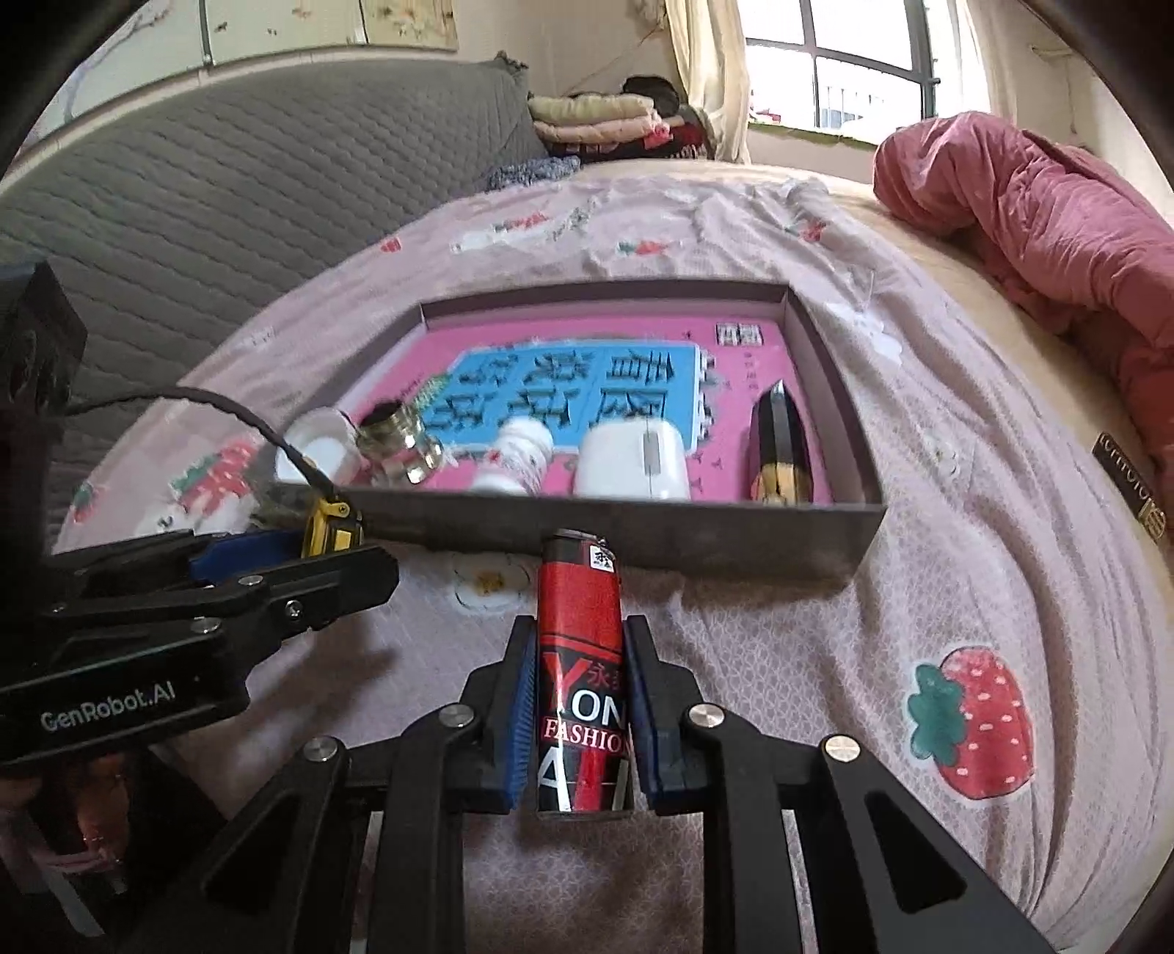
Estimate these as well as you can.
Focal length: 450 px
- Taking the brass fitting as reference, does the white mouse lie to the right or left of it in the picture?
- right
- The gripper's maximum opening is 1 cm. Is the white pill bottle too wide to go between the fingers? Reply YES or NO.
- YES
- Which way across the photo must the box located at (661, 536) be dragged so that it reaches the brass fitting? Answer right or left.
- left
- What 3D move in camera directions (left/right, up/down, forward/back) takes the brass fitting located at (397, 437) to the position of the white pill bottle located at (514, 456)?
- 6.2 cm to the right, 1.4 cm down, 2.8 cm back
